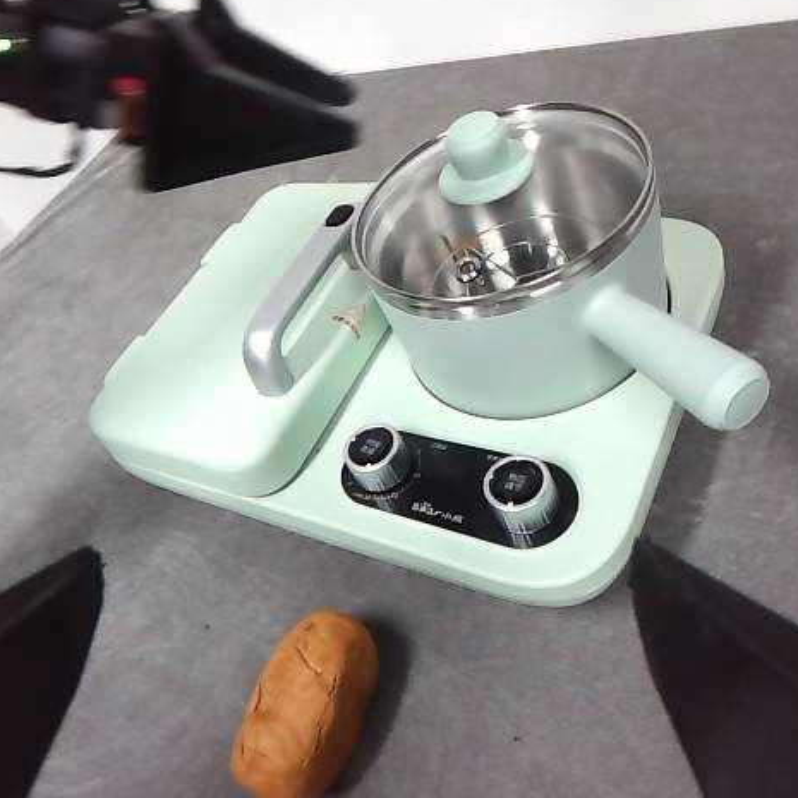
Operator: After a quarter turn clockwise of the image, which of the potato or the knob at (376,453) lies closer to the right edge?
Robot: the knob
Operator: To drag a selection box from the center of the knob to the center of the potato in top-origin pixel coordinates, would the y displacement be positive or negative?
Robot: positive
